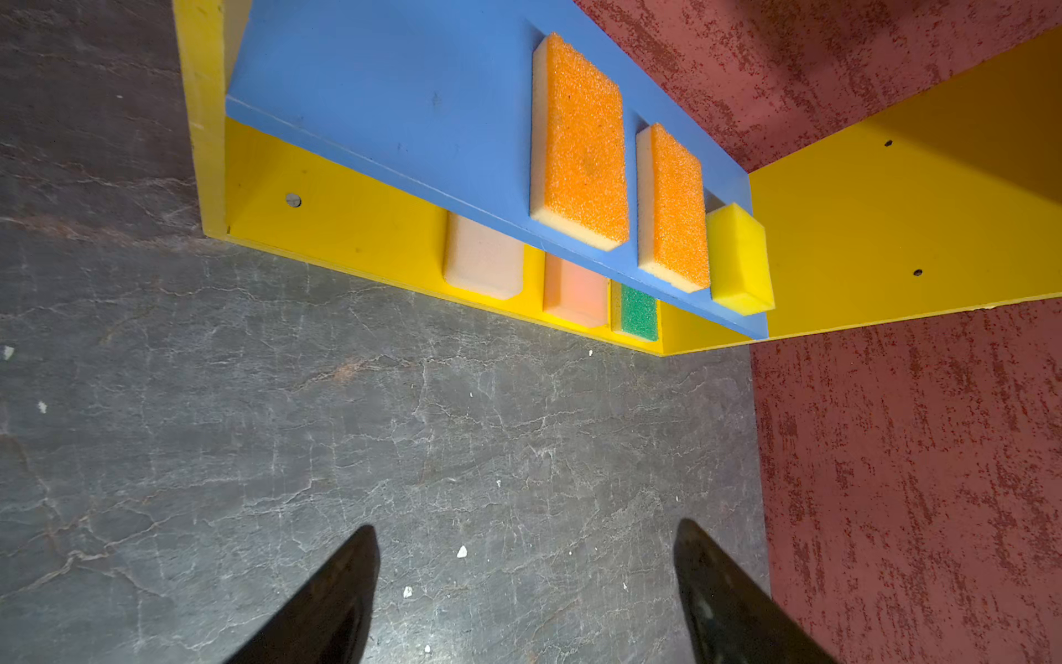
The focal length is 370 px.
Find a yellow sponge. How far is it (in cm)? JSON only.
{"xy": [743, 291], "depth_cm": 33.4}
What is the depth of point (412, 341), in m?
0.317
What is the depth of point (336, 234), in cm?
28.3
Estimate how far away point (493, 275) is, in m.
0.332
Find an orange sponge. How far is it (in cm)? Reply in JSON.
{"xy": [577, 114], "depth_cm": 23.7}
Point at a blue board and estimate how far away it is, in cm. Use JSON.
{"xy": [392, 86], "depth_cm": 18.3}
